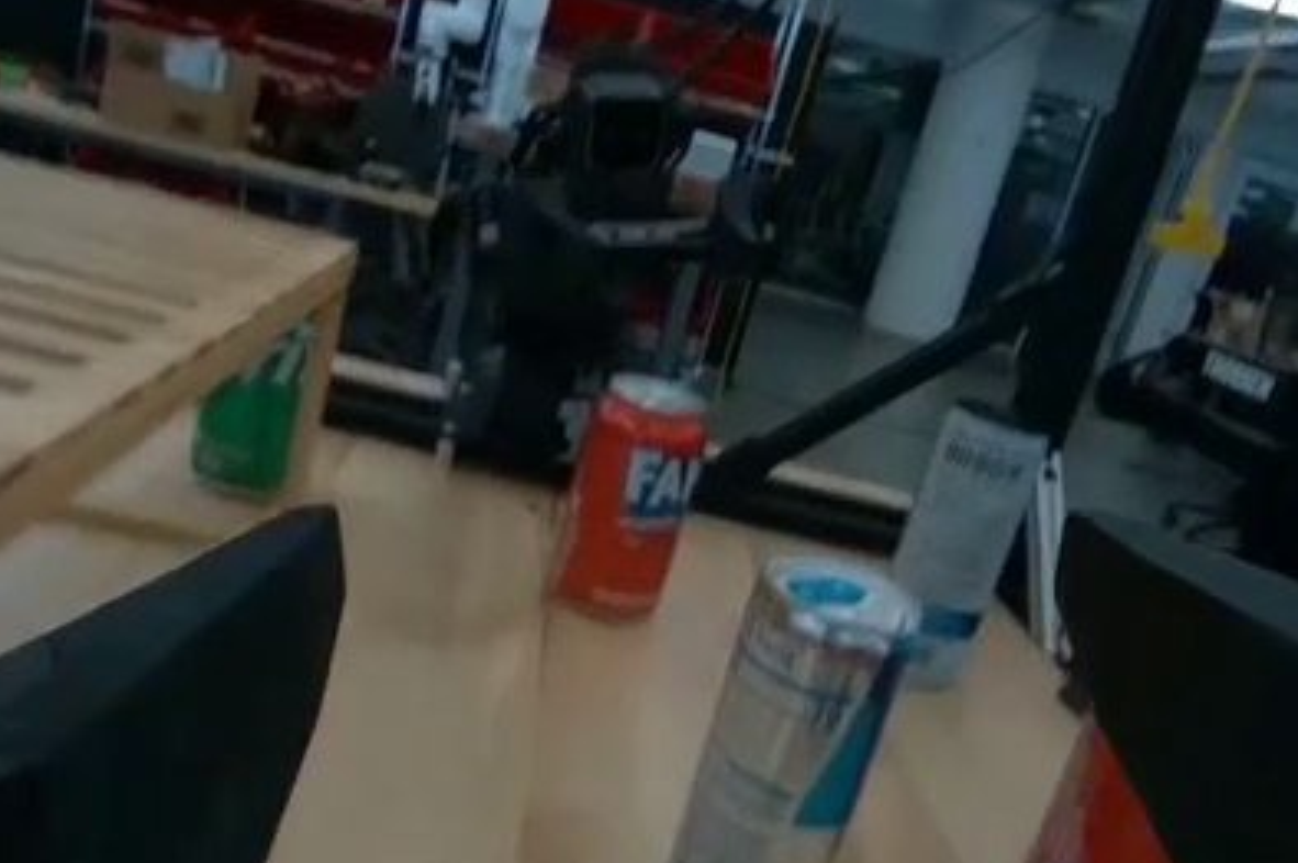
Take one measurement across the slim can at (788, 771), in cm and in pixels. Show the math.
True size ≈ 5.0 cm
Endpoints: (705, 743), (858, 795)
Size in the image = √((858 - 705)² + (795 - 743)²) = 162 px
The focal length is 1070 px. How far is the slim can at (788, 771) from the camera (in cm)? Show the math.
Depth = focal length · true size / size in the image = 1070 · 5.0 / 162 = 33.0 cm
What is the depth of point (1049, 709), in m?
0.620
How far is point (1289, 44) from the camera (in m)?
4.507
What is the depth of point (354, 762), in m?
0.408
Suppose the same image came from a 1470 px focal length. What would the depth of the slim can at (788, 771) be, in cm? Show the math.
Depth = focal length · true size / size in the image = 1470 · 5.0 / 162 = 45.4 cm
